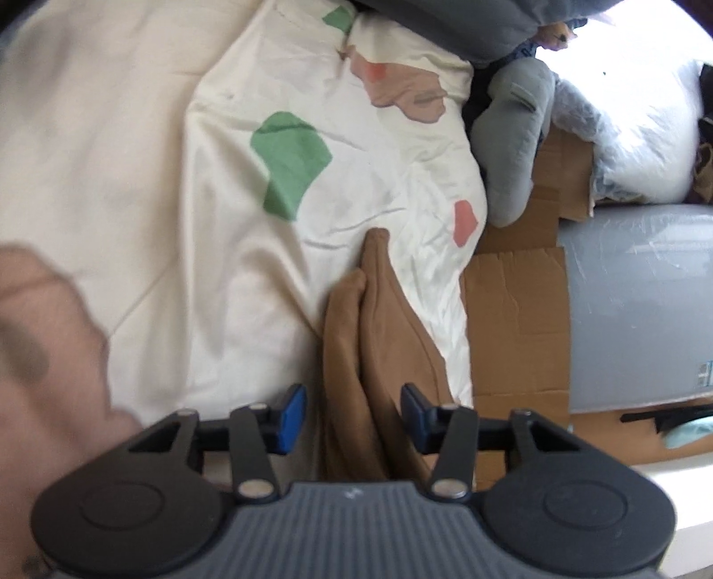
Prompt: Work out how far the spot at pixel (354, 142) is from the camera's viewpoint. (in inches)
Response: About 7.9 in.

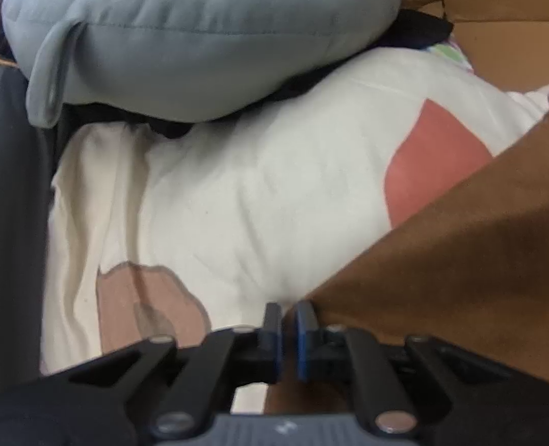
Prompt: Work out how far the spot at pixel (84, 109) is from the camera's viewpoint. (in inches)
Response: About 9.0 in.

